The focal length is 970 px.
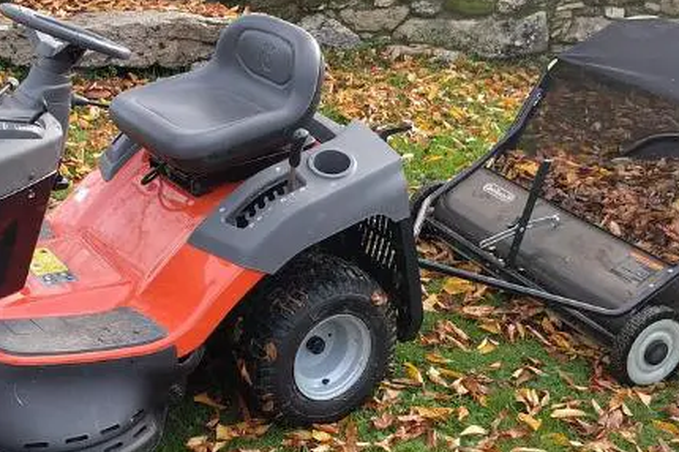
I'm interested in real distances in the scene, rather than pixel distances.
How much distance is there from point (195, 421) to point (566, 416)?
137 cm

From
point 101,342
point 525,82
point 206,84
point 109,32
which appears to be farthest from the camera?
point 525,82

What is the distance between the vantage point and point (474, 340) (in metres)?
4.12

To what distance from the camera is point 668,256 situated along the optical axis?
4370 mm

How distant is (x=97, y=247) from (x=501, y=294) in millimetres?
1972

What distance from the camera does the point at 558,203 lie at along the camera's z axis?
4715 millimetres

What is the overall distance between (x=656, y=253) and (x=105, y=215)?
7.74ft

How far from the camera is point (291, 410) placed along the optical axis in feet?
10.5

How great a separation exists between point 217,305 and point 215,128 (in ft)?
1.77

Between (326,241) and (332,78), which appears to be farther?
(332,78)

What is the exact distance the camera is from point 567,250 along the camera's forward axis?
430cm

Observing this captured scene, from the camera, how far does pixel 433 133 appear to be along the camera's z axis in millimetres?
6119

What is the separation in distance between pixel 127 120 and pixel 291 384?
3.30 ft

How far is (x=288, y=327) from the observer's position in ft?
10.1

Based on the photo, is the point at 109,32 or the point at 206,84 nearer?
the point at 206,84

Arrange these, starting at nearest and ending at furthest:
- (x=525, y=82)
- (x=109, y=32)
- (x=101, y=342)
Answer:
(x=101, y=342) < (x=109, y=32) < (x=525, y=82)

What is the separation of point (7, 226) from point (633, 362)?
2.43m

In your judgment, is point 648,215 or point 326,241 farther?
point 648,215

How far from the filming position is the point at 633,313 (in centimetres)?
381

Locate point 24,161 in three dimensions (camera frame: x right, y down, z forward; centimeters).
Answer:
(-86, -17, 257)

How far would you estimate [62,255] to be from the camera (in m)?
3.21

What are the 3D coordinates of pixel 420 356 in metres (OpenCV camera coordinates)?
(0.32, 0.52, 3.93)

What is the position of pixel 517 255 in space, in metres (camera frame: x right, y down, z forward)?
(0.75, 0.12, 4.24)
